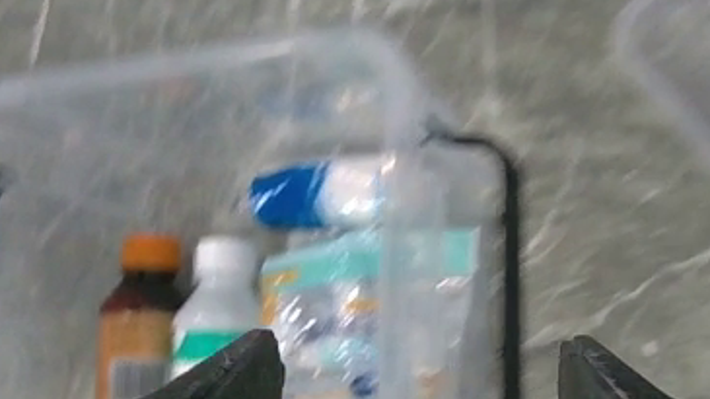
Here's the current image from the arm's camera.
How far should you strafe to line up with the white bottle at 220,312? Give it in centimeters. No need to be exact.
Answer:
10 to the left
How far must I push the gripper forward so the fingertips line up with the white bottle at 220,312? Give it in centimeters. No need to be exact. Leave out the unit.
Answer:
12
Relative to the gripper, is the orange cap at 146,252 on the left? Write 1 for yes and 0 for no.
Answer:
1
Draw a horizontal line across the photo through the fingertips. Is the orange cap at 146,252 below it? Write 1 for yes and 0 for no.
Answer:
0
